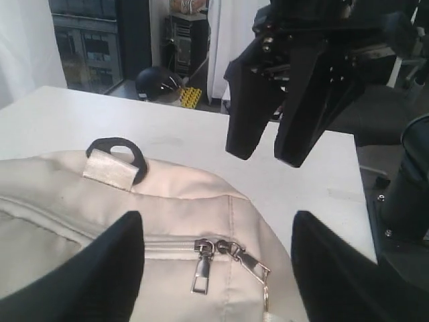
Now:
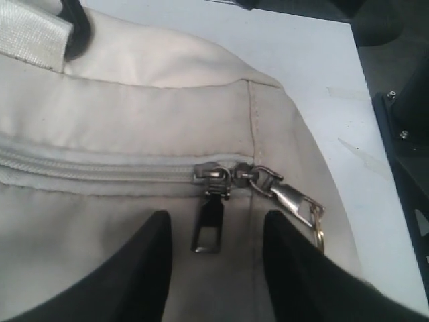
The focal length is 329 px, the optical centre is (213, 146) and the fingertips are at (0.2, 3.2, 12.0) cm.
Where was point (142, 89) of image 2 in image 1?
[171, 200]
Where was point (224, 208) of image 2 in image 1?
[210, 266]
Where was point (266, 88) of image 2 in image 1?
[239, 200]
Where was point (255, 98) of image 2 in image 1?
[232, 205]
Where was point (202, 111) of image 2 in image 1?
[200, 210]
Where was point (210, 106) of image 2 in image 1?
[205, 208]
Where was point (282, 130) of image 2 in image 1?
[247, 223]
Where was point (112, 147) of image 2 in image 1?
[152, 231]
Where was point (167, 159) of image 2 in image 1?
[181, 238]
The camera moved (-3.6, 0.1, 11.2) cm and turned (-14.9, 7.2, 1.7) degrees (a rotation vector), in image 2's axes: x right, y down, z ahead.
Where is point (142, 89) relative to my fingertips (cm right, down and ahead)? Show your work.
Match in image 1: (171, 200)
Lens distortion: small
Corrected for the turn = (171, 200) rotated by (14.9, -7.2, -1.7) degrees = (129, 116)
Shift in y = 116 − 89 = 27 px
Pixels from centre = 116 − 146 = -30 px
Depth = (focal length × move down − pixels from centre × move ahead) ÷ shift = (329 × 0.1 − (-30) × 11.2) ÷ 27 = (32.9 − (-336)) ÷ 27 = 368.9 ÷ 27 = 13.7 cm
Right of the camera = (x − centre x) × depth ÷ focal length = (142 − 213) × 13.7 ÷ 329 = -3.0 cm
Down from the camera = (y − centre y) × depth ÷ focal length = (89 − 146) × 13.7 ÷ 329 = -2.4 cm
From the fingertips = (right, down, depth) − fingertips = (-3.0, -2.4, 13.7) − (0.2, 3.2, 12.0) = (-3.2, -5.6, 1.7) cm
Between the fingers? no
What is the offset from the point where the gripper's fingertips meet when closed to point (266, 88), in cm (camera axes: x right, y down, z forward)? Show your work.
Match in image 1: (239, 200)
Lens distortion: small
Corrected for the turn = (239, 200) rotated by (14.9, -7.2, -1.7) degrees = (198, 114)
Shift in x = 198 − 266 = -68 px
Pixels from centre = 198 − 213 = -15 px
Depth = (focal length × move right − pixels from centre × move ahead) ÷ shift = (329 × (-3.6) − (-15) × 11.2) ÷ (-68) = (-1184.4 − (-168)) ÷ (-68) = -1016.4 ÷ (-68) = 14.9 cm
Right of the camera = (x − centre x) × depth ÷ focal length = (266 − 213) × 14.9 ÷ 329 = 2.4 cm
Down from the camera = (y − centre y) × depth ÷ focal length = (88 − 146) × 14.9 ÷ 329 = -2.6 cm
From the fingertips = (right, down, depth) − fingertips = (2.4, -2.6, 14.9) − (0.2, 3.2, 12.0) = (2.2, -5.8, 2.9) cm
Between the fingers? no
